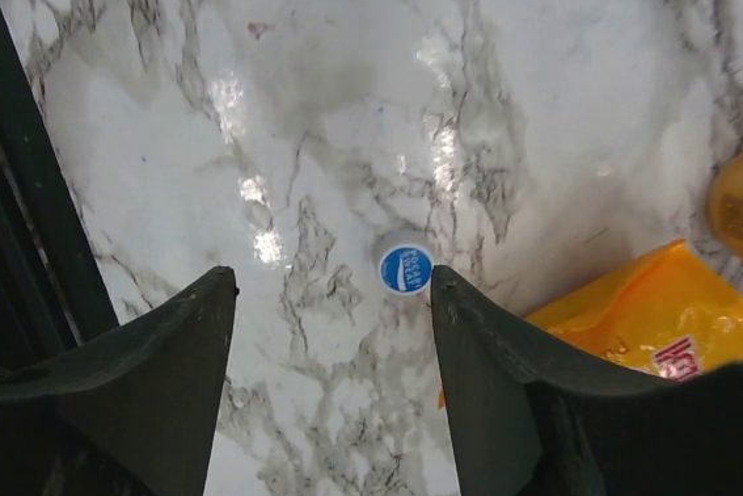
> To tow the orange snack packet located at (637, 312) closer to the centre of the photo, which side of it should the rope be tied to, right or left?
left
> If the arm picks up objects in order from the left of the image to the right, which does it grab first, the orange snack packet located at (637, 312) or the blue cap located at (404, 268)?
the blue cap
